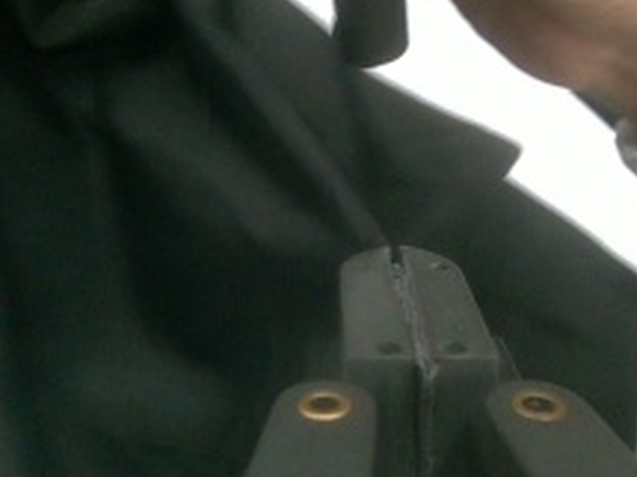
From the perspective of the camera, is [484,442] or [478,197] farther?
[478,197]

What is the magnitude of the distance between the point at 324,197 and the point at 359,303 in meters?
0.16

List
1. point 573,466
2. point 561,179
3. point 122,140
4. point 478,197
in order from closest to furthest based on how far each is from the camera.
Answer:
1. point 573,466
2. point 122,140
3. point 478,197
4. point 561,179

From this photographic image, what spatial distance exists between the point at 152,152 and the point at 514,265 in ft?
0.56

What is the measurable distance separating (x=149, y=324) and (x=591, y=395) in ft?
0.62

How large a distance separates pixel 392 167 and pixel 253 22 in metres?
0.10

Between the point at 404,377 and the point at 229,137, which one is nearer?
the point at 404,377

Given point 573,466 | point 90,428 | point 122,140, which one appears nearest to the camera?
point 573,466

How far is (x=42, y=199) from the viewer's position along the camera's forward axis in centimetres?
21.8

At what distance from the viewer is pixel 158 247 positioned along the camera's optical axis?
227mm

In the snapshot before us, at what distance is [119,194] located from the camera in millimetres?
232

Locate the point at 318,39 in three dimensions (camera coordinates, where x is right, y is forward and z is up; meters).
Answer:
(0.000, 0.332, 0.101)

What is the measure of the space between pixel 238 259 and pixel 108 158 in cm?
6.1

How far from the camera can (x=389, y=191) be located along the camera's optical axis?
298mm

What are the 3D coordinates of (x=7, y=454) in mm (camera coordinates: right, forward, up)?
(-81, 166, -57)

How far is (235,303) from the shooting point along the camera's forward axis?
22.6cm

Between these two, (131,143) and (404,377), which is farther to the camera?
(131,143)

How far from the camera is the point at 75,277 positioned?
0.687 ft

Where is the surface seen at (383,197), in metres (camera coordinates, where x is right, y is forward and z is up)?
(0.030, 0.295, 0.019)

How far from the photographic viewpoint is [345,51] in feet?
0.66

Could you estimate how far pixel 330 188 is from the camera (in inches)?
10.01

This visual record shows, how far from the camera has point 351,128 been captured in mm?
308

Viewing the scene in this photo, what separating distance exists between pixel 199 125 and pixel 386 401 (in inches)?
7.77
